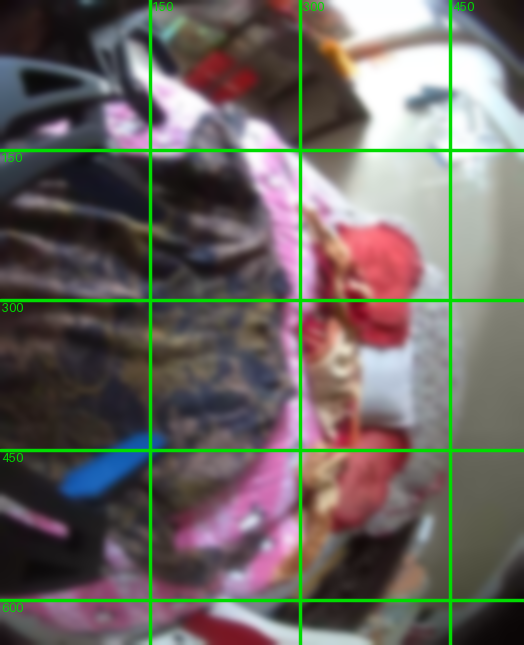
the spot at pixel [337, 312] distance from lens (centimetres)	42.2
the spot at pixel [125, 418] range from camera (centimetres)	22.3
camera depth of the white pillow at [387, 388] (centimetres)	65.3
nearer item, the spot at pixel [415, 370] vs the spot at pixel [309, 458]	spot at pixel [309, 458]
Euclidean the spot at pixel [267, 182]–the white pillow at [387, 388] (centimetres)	66.5
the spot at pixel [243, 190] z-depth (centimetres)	30.6
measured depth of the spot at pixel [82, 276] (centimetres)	21.5
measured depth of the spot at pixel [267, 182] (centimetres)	38.4
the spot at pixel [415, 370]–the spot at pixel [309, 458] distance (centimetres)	59.5
